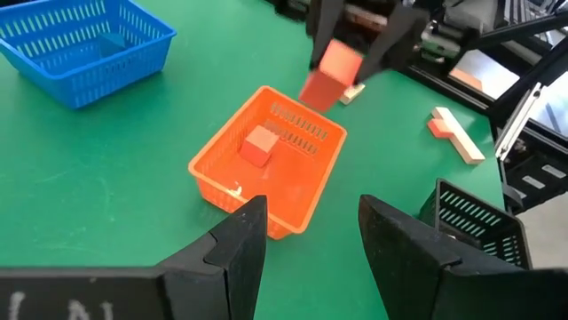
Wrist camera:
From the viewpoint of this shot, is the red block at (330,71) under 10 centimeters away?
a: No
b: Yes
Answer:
a
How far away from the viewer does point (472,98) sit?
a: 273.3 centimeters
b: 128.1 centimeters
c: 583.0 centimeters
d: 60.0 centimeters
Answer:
d
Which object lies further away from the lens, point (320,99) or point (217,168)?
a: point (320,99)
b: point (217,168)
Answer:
b
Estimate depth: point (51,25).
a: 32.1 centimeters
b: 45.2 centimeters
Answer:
a
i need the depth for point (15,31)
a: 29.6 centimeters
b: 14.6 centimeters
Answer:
a
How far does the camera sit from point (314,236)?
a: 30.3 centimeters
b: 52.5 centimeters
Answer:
a
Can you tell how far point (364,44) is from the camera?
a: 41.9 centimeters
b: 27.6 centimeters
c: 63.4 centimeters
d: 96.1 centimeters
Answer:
b
